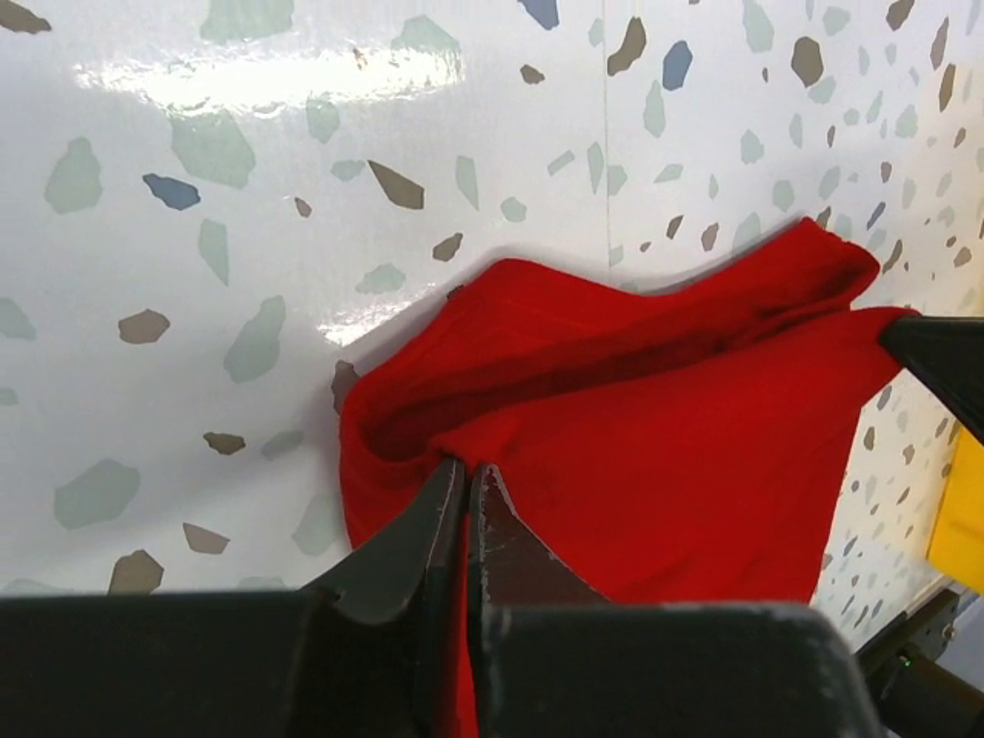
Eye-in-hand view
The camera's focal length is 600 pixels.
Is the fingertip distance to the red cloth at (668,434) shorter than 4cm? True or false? false
